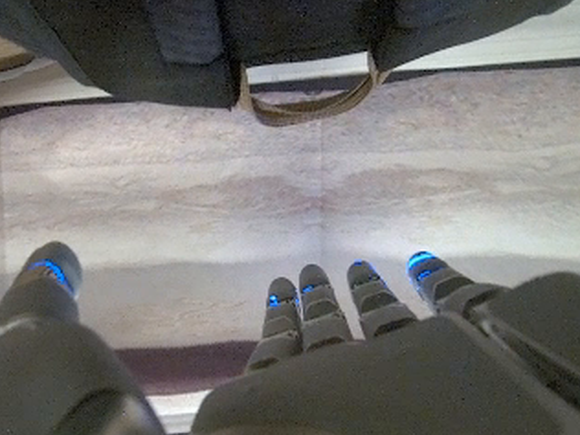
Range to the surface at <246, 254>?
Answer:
About 0.29 m.
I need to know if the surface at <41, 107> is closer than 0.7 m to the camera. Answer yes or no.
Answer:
Yes.
